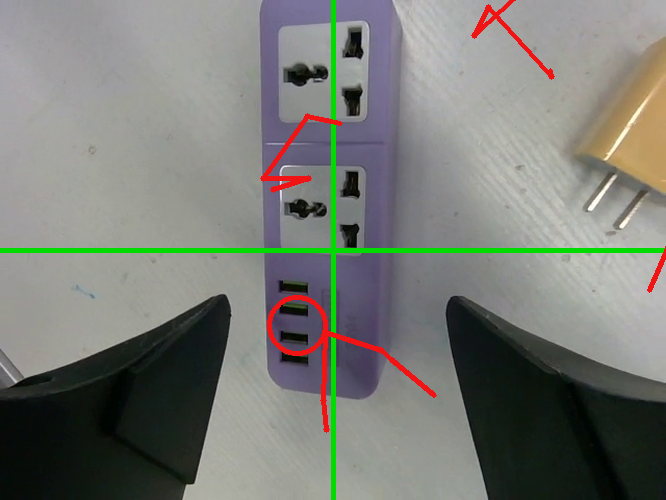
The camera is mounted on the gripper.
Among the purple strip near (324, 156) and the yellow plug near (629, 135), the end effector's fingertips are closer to the purple strip.
